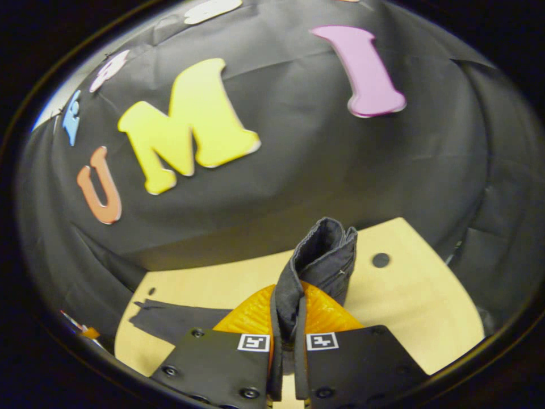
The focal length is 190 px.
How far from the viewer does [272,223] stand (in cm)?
48.5

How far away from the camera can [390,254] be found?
0.381 metres

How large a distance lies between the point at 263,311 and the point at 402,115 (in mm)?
509

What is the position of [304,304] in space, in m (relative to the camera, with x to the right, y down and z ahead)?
(0.019, 0.073, 0.100)

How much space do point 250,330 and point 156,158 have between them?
1.638ft

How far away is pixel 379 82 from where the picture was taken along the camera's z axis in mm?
276

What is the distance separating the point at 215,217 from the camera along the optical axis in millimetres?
475

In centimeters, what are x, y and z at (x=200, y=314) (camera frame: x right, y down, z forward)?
(-19.9, 32.9, 37.4)

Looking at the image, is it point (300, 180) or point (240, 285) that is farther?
point (240, 285)

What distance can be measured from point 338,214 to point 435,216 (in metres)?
0.353

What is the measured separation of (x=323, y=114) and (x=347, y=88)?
96 millimetres

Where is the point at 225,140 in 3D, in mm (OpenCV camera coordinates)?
(-107, -163, 376)

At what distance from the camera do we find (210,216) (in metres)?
0.473

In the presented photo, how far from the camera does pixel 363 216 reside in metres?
0.480

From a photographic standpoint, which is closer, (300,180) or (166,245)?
(300,180)

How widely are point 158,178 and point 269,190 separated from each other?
1.045 feet

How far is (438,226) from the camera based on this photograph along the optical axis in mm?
419

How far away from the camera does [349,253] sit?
0.146m

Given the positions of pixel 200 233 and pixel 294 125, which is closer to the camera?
pixel 294 125

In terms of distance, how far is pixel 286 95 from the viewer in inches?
12.68

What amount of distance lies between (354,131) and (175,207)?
0.511 metres
